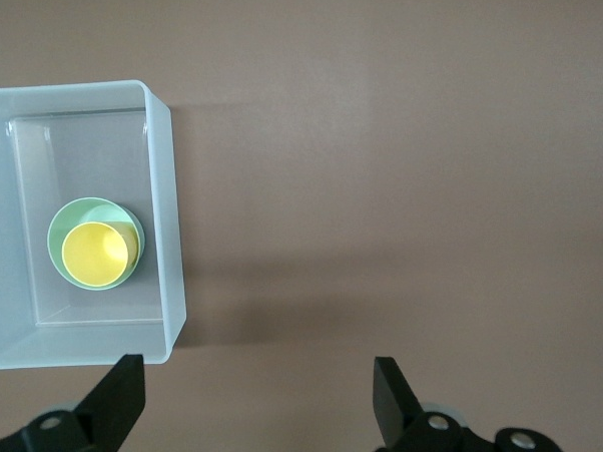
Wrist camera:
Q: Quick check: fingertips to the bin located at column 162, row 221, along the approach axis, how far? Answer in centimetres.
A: 28.7 cm ahead.
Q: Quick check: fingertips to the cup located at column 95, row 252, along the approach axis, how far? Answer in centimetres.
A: 31.6 cm ahead.
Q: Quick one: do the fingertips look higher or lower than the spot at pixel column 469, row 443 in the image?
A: In the image, the fingertips appear higher than the spot at pixel column 469, row 443.
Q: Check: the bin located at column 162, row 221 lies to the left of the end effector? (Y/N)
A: Y.
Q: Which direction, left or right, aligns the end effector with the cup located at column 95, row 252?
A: Left, as far as I can tell.
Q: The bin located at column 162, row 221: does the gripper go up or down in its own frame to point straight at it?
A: It's up in the gripper's frame.
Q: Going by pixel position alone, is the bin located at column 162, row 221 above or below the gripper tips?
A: In the frame, the bin located at column 162, row 221 is above the gripper tips.
